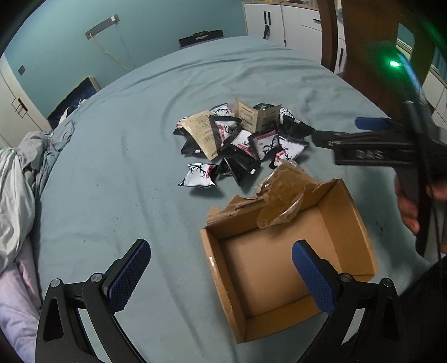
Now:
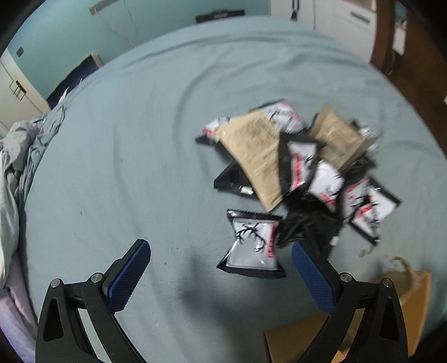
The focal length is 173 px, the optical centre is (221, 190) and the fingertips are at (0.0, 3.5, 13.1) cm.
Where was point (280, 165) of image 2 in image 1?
[214, 134]
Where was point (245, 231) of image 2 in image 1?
[194, 167]
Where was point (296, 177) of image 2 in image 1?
[222, 138]
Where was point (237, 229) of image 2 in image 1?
[190, 168]
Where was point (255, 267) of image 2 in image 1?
[200, 184]
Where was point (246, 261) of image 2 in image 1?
[195, 182]
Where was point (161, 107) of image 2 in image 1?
[153, 116]
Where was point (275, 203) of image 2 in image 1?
[214, 156]
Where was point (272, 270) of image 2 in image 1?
[208, 185]
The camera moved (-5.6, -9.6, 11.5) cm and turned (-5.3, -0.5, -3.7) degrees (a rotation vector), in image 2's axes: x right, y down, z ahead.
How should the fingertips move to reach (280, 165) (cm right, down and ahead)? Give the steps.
Same point in image 1: (214, 134)
Lens distortion: small
Corrected for the turn = (214, 134) rotated by (5.3, 0.5, 3.7) degrees = (220, 115)
Disparity in x = 220 - 280 = -60 px
Pixels from centre = 220 - 221 = -1 px
Depth = (focal length * move right - pixels from centre * move ahead) / disparity = (173 * (-5.6) - (-1) * 11.5) / (-60) = (-968.8 - (-11.5)) / (-60) = -957.3 / (-60) = 16.0 cm
Right of the camera ≈ 5.7 cm
Down from the camera ≈ -2.5 cm
Offset = (right, down, depth) - fingertips = (5.7, -2.5, 16.0) - (0.0, 3.5, 13.1) = (5.7, -6.0, 2.9) cm
Between the fingers? no
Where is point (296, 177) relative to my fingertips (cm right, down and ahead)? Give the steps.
Same point in image 1: (222, 138)
Lens distortion: too large to triangulate
Estimated depth ≈ 14.4 cm
Right of the camera ≈ 6.6 cm
Down from the camera ≈ -1.2 cm
Offset = (right, down, depth) - fingertips = (6.6, -1.2, 14.4) - (0.0, 3.5, 13.1) = (6.6, -4.7, 1.3) cm
Between the fingers? no
